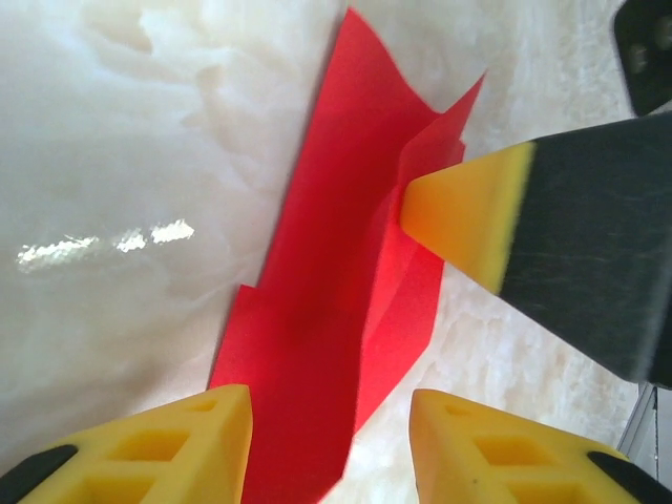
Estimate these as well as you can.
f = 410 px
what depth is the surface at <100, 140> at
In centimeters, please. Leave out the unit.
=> 9.1
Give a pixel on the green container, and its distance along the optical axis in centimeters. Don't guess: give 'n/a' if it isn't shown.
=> n/a
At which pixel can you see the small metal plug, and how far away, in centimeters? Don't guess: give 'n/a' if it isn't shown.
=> n/a
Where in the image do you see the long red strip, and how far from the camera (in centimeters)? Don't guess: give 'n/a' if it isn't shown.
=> <336, 305>, 13.0 centimeters
